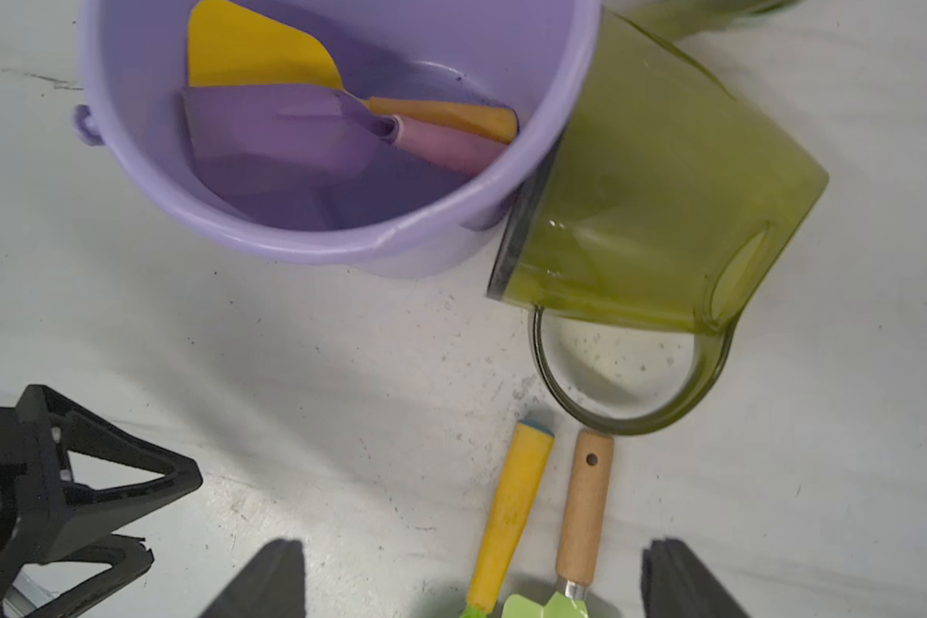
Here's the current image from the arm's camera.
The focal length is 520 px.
Q1. If you counted objects on each side of the photo's vertical midline, which side's count, right or left, would leave out the purple trowel near (275, 129)?
A1. right

Q2. Poking the pale green trowel near (582, 515) so it drifts toward the purple trowel near (275, 129): left or right side, as the camera sees it?
A2. right

Q3. If the gripper ignored the item closer to the image's top edge, which of the bright green trowel near (509, 515) or the yellow trowel near (248, 44) would it pick?
A3. the bright green trowel

Q4. If each object's y is its pixel distance from the top edge of the image, which is nearer zero, the pale green trowel near (582, 515) or the yellow trowel near (248, 44)?
A4. the yellow trowel

Q5. If the image is split into two equal columns numbered 0 and 1 from the right, which holds the yellow trowel near (248, 44), column 1 or column 0?
A5. column 1

Q6. If the yellow trowel near (248, 44) tows the bright green trowel near (509, 515) behind it, which way is the pair heading in the image, right or left?
A6. left

